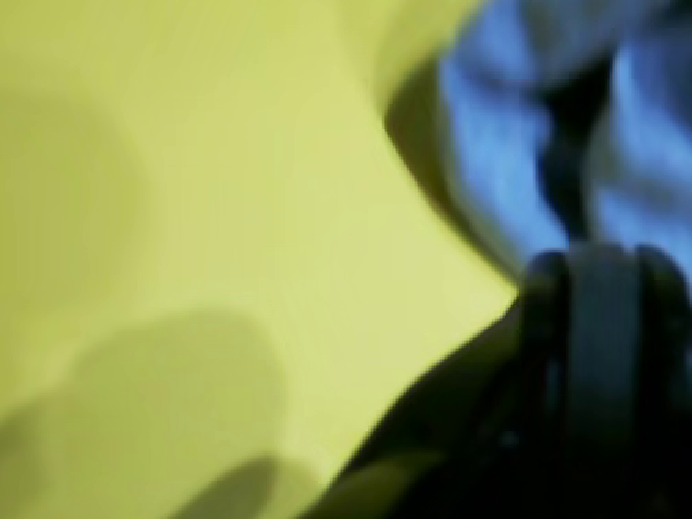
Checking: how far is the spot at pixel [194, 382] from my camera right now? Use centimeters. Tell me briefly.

Estimated at 19.3 cm.

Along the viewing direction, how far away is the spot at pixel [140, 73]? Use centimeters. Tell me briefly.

Looks like 21.4 cm.

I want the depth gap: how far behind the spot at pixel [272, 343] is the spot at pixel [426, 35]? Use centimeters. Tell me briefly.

About 4.7 cm further away.

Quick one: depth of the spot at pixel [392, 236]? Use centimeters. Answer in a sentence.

It's 22.2 cm away.

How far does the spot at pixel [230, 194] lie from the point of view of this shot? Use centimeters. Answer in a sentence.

The depth is 21.1 cm.

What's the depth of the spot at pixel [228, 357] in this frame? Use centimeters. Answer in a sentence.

It's roughly 19.7 cm from the lens.

